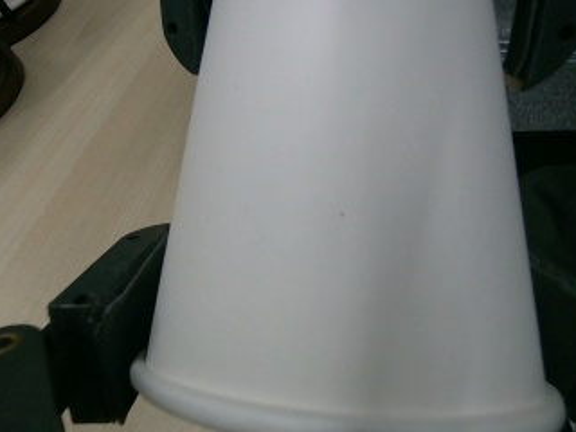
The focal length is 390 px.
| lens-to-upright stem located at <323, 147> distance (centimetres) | not found |
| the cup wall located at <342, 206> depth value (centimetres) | 5.5 |
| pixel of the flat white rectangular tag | not in this picture |
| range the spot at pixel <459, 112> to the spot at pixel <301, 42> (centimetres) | 2.7 |
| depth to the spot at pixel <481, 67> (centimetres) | 6.5 |
